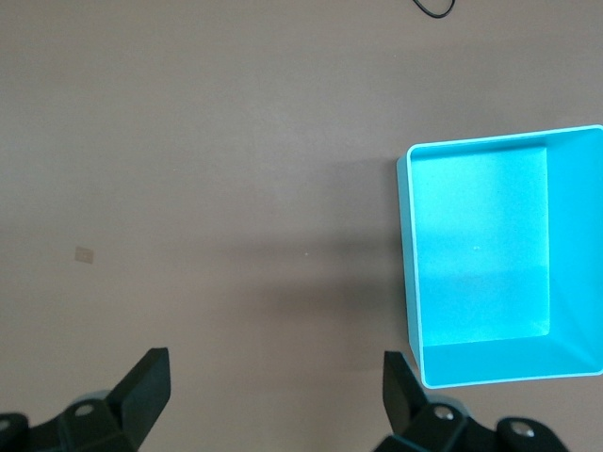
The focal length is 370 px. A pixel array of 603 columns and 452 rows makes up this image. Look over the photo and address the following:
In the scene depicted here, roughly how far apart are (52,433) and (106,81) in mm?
566

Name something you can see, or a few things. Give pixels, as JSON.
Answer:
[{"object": "bin", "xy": [407, 282]}]

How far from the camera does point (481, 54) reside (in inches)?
20.46

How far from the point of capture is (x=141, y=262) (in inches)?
22.50

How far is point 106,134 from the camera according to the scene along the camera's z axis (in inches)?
21.67

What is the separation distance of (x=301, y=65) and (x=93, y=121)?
0.324m

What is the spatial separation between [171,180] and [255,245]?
0.162 meters

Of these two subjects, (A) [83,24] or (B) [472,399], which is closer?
(A) [83,24]

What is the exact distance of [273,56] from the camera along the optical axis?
529mm

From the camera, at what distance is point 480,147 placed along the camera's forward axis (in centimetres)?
49.6

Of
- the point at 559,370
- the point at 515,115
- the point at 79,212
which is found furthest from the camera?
the point at 79,212

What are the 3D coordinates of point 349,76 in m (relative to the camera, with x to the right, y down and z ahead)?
(0.066, -0.220, 0.529)

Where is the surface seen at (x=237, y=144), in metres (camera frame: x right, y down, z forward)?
(-0.099, -0.124, 0.546)

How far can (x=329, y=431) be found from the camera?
59.3 centimetres

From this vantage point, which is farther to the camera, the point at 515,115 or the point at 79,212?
the point at 79,212

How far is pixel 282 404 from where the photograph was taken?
591 millimetres

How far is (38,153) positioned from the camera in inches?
21.93

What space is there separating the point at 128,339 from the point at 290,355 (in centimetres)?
26.4
